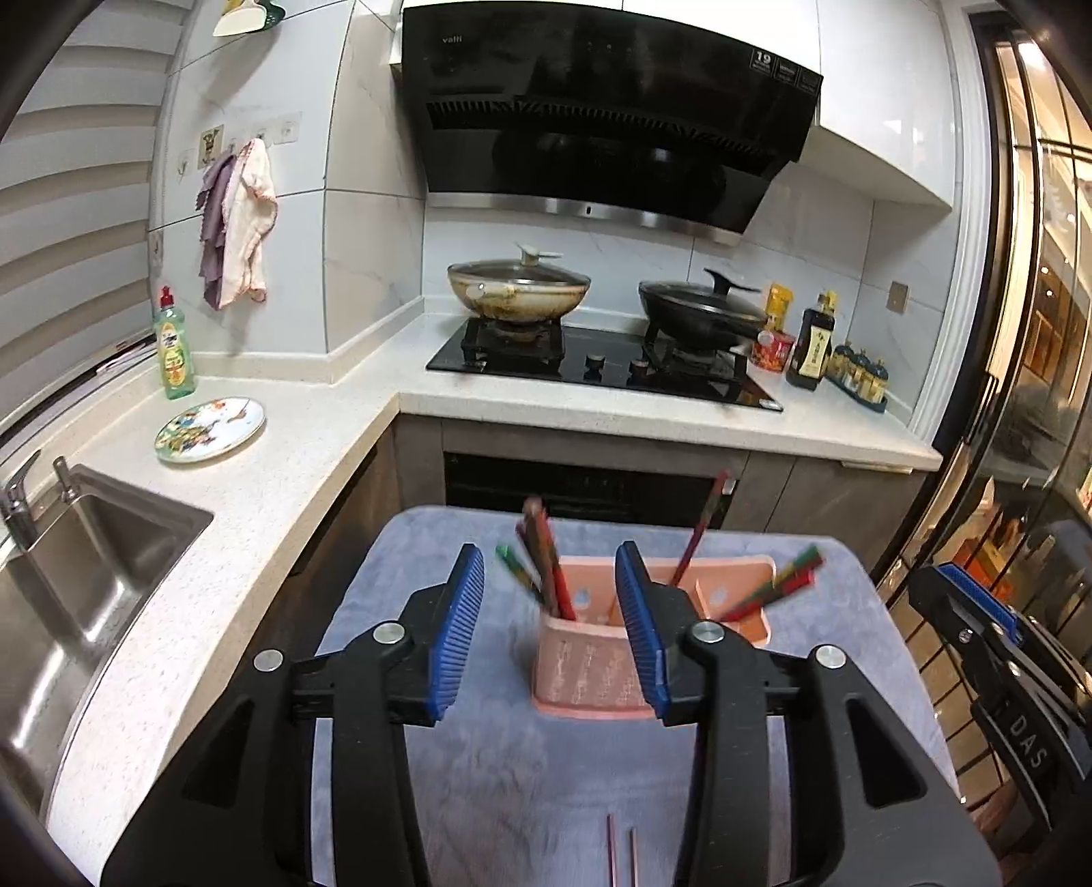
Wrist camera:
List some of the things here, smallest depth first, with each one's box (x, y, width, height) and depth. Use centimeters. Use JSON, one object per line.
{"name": "chopstick", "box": [720, 545, 104, 77], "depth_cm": 20.7}
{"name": "chopstick", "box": [495, 544, 50, 63], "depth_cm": 21.2}
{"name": "pink plastic basket", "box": [532, 556, 244, 163], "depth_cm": 27.4}
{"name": "white towel", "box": [219, 139, 59, 171], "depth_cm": 50.3}
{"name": "decorated white plate", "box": [155, 397, 110, 66], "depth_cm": 50.5}
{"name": "black frying pan", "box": [639, 268, 127, 83], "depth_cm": 81.3}
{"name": "black gas stove", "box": [427, 318, 356, 93], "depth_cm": 94.6}
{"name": "green dish soap bottle", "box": [786, 291, 51, 99], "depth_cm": 94.9}

